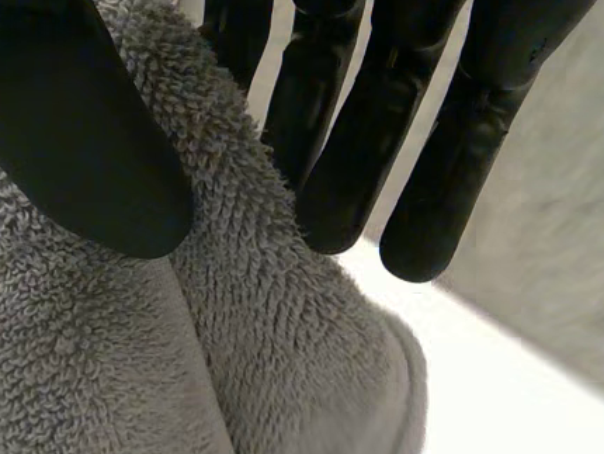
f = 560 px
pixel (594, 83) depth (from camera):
24.0 in.
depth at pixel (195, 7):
36.6 in.
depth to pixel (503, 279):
26.7 in.
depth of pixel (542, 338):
25.8 in.
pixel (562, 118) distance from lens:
24.8 in.
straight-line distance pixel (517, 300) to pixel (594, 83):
9.7 in.
